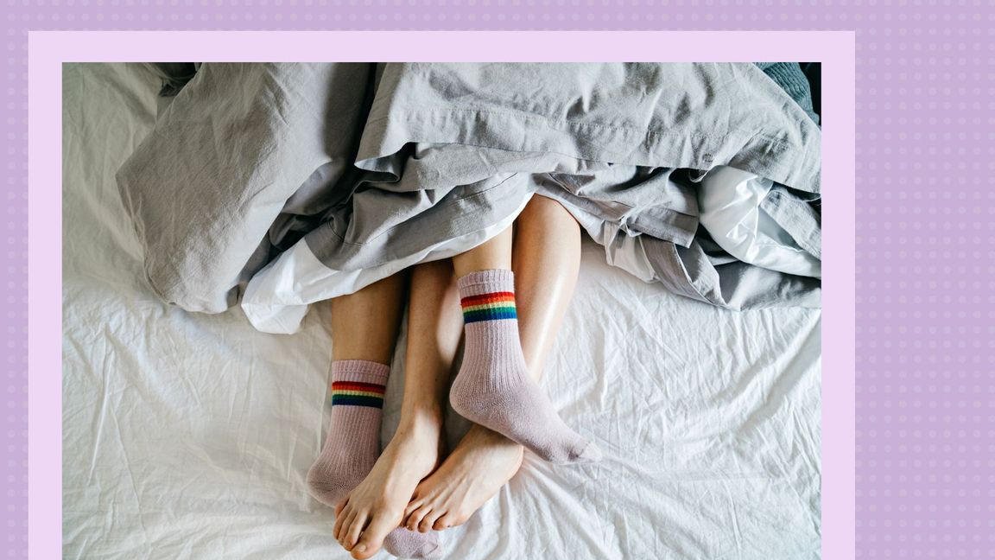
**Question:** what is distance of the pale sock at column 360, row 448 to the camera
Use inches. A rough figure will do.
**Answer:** Roughly 48 inches from the viewpoint.

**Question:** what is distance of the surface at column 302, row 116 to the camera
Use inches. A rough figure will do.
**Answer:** Roughly 44 inches from the viewpoint.

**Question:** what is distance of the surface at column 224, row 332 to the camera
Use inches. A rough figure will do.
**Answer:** Roughly 52 inches from the viewpoint.

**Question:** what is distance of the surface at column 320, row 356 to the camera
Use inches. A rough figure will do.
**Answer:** Roughly 51 inches from the viewpoint.

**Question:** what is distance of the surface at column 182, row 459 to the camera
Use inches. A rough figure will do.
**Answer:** Roughly 49 inches from the viewpoint.

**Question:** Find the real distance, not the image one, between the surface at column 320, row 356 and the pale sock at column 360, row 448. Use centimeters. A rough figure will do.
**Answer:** Roughly 16 centimeters in a straight line.

